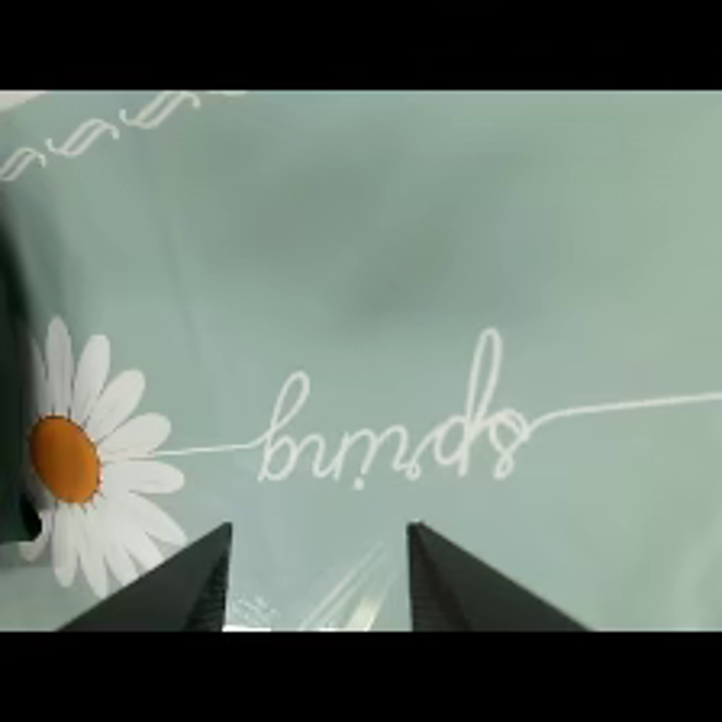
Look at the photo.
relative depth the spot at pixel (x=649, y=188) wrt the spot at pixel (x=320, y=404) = -2.6 inches
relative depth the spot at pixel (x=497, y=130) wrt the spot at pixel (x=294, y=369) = -2.1 inches
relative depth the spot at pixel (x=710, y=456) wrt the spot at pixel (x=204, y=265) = -2.4 inches
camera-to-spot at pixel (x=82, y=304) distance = 11.5 inches
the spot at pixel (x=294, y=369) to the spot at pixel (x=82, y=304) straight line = 3.8 inches
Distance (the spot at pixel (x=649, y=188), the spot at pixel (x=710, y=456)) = 2.8 inches
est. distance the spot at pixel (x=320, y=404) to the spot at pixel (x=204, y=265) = 2.5 inches
